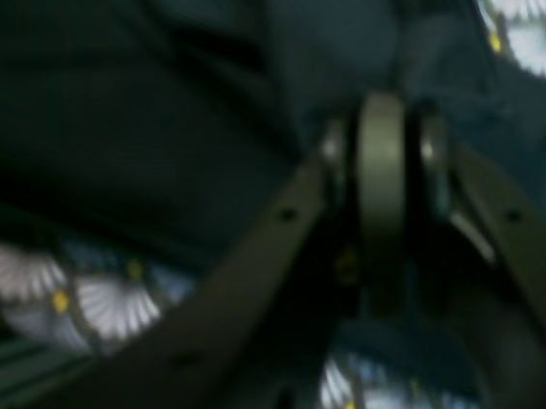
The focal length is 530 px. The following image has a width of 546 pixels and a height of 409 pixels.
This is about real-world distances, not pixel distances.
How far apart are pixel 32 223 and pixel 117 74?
71mm

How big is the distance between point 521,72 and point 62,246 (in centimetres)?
19.1

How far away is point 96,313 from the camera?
225 millimetres

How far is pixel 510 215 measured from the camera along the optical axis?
78 mm

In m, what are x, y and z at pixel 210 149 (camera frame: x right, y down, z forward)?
(-0.020, -0.019, 0.191)

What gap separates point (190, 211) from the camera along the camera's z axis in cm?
19.1

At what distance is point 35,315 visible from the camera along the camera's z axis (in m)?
0.23

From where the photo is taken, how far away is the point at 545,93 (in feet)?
0.61

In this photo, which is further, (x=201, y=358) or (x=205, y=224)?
(x=205, y=224)

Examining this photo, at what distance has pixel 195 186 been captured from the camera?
19.1 cm

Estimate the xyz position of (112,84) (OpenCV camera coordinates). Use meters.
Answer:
(-0.052, -0.041, 0.196)

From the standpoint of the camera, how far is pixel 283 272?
0.244ft

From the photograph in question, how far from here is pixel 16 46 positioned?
7.88 inches

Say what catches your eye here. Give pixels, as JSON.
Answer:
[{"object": "T-shirt", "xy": [25, 19]}]

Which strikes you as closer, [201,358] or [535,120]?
[201,358]

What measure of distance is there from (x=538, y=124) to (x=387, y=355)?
0.10m

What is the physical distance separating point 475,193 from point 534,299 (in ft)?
0.09
